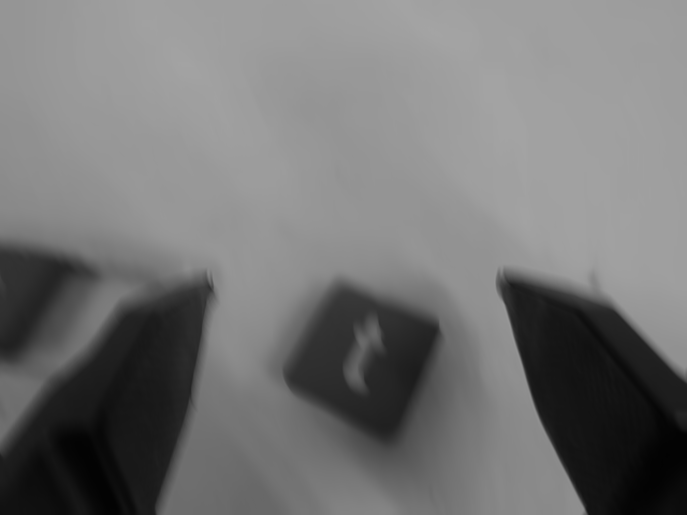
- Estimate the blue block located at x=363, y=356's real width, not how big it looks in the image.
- Approx. 0.033 m
